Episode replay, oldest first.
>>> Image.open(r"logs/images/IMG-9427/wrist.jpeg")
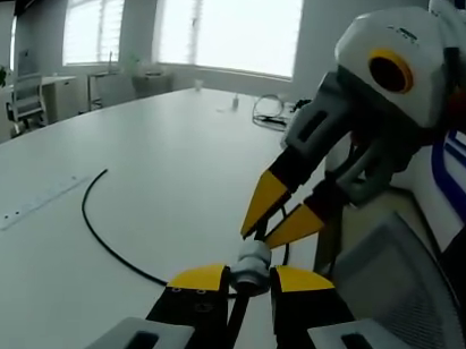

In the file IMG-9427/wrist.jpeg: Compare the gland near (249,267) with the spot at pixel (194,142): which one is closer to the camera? The gland near (249,267).
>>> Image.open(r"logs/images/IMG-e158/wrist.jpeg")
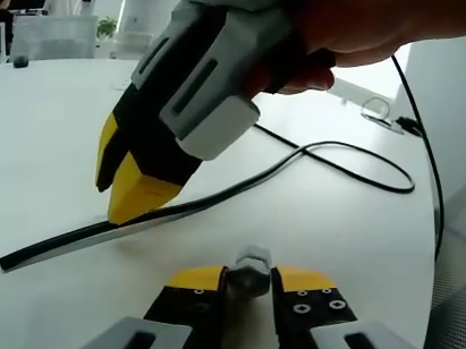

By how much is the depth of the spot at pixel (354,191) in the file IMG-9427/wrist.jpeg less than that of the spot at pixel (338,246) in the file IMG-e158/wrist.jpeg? 0.04 m.
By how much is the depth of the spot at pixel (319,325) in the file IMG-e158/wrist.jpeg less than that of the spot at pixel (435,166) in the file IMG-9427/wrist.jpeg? 1.64 m.
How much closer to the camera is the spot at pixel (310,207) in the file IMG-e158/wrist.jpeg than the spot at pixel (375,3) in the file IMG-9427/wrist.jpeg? 1.35 m.
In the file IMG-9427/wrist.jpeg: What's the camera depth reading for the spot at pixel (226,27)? Approximately 2.33 m.
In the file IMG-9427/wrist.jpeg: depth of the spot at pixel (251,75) Approximately 2.41 m.
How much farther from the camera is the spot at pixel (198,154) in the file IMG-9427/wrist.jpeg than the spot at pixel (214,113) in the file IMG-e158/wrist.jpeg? 0.69 m.
